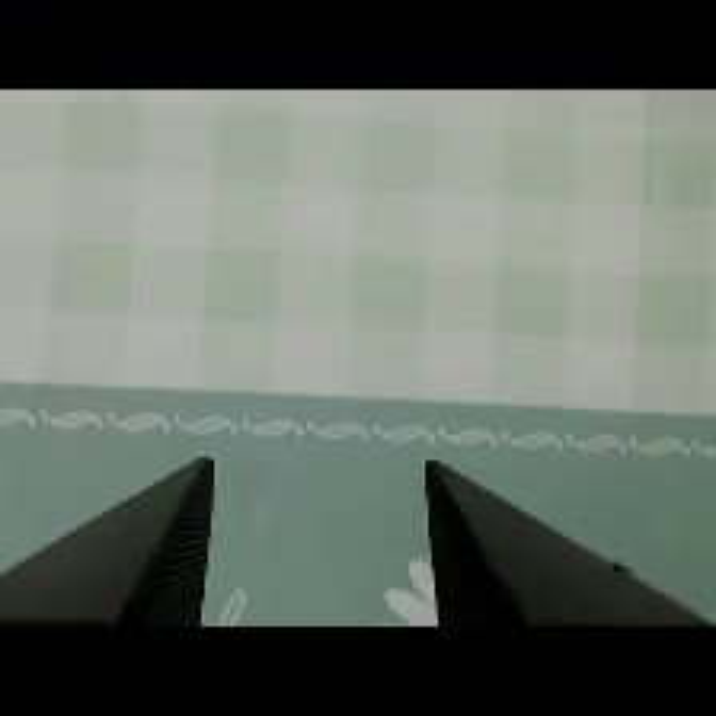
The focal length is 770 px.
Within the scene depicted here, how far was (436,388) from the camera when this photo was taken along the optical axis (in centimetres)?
40.8

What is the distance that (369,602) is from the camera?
400 mm

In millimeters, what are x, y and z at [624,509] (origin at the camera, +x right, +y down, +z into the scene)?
(155, 75, 410)

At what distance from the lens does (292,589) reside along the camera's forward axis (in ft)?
1.30

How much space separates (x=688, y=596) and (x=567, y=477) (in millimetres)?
90

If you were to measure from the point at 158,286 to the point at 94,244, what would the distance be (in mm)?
40

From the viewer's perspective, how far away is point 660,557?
409 millimetres

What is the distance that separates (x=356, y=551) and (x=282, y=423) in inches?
3.03

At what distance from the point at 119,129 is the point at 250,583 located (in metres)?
0.25

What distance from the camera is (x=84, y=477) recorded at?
39.5 cm

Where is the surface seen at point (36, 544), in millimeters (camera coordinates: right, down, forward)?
(-152, 90, 393)

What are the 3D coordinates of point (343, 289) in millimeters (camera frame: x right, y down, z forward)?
(5, -43, 407)

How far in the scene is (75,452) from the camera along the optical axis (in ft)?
1.30

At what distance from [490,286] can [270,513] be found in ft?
0.55

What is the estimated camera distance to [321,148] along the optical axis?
40.9 cm

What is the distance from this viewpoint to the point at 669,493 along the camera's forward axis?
1.350 feet

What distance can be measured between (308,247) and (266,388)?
0.255 ft

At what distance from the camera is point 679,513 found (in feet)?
1.35
